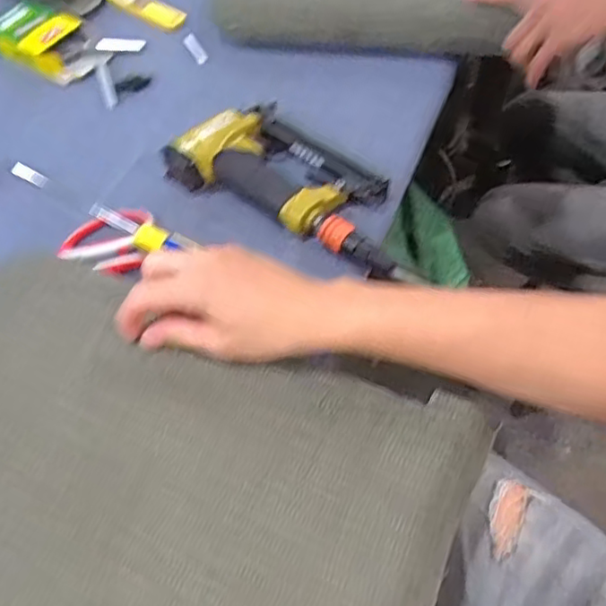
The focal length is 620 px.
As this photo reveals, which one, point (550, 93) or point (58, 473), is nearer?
point (58, 473)

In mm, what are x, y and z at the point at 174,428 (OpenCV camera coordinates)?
(-89, 86, 429)

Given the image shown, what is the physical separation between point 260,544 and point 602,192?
2.493 ft

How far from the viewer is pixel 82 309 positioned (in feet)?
1.622

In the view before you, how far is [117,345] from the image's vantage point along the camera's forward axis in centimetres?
46.7

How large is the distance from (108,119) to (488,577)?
24.49 inches

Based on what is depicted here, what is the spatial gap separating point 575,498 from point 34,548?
1.041 meters

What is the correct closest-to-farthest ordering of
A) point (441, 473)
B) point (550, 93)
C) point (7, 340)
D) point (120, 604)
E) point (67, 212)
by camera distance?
point (120, 604), point (441, 473), point (7, 340), point (67, 212), point (550, 93)

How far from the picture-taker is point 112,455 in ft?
1.375

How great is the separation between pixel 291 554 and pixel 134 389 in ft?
0.529

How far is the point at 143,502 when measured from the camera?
39.8 centimetres

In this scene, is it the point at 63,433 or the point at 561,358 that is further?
the point at 63,433

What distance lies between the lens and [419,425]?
16.70 inches

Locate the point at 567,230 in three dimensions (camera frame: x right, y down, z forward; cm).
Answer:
(37.5, -10.2, 88.3)

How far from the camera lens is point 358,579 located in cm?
36.9

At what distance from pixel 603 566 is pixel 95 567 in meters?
0.381

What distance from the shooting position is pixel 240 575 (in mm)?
370

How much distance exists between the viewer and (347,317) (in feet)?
1.379

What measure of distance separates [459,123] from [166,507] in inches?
49.30

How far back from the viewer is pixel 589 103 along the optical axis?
1008mm

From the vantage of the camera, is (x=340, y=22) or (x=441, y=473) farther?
(x=340, y=22)

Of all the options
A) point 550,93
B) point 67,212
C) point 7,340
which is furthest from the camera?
point 550,93

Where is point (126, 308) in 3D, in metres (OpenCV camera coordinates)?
(-0.125, 0.004, 0.441)
